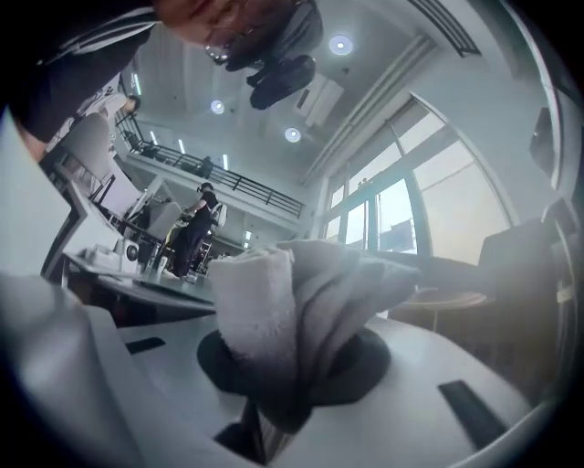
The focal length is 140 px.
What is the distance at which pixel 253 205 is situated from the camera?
445.5cm

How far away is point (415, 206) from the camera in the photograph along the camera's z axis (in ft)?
4.934

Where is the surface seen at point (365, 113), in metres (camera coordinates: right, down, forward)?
(1.927, -3.273, 2.766)

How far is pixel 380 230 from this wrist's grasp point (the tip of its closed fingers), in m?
2.329

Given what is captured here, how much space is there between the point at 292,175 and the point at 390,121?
14.036ft

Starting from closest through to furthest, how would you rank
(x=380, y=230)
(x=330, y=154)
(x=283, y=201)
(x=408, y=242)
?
(x=408, y=242) → (x=380, y=230) → (x=330, y=154) → (x=283, y=201)

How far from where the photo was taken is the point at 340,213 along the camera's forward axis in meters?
3.229

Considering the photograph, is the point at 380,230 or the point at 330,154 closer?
the point at 380,230

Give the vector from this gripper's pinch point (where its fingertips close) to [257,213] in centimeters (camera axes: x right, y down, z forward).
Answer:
(-121.7, -75.8, 437.9)

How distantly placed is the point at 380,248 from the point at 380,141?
275.8 centimetres

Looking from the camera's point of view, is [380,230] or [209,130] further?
[209,130]

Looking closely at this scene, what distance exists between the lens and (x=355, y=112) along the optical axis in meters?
2.807

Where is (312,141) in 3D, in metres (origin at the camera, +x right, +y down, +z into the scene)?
(0.666, -3.421, 4.462)

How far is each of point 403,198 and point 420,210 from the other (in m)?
0.384

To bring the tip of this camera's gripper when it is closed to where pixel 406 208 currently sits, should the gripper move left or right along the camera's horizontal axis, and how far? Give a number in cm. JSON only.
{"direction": "right", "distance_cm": 161.8}

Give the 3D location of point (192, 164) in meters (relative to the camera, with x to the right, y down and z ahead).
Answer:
(-3.976, -2.763, 4.333)

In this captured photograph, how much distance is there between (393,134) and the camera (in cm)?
225.7

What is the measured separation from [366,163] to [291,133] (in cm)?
271.2

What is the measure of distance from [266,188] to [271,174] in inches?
35.44

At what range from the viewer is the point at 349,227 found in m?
2.796

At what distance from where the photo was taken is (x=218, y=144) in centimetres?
497.5

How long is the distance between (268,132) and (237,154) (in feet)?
5.630

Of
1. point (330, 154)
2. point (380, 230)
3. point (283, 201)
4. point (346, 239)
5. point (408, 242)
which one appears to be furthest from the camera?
point (283, 201)

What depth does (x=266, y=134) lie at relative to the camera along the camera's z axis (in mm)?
4686

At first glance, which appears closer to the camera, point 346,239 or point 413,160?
point 413,160

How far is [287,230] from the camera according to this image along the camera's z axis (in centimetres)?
534.0
